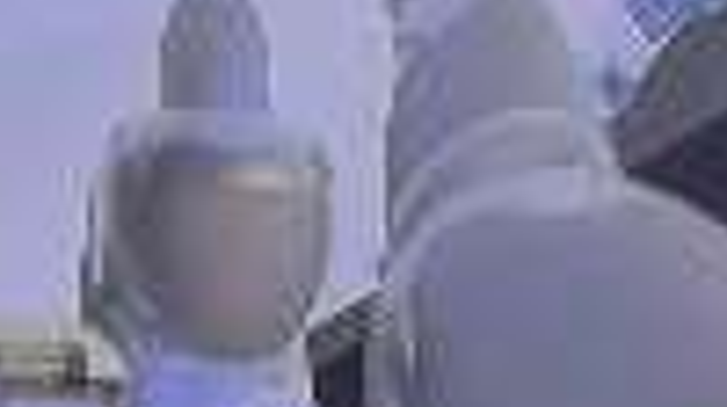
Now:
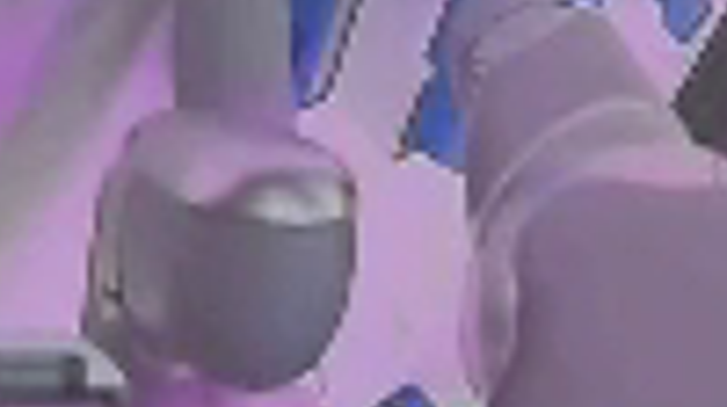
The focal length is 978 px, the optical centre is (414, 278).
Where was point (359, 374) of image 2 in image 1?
hidden
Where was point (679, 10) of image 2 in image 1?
out of view
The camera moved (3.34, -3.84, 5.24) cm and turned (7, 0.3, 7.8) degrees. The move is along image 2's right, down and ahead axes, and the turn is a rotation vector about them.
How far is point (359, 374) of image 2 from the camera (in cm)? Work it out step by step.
In image 1: hidden, so can't triangulate
Depth by eye ~ 30.3 cm
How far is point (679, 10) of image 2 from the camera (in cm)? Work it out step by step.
In image 1: out of view, so can't triangulate
Depth by eye ~ 23.5 cm
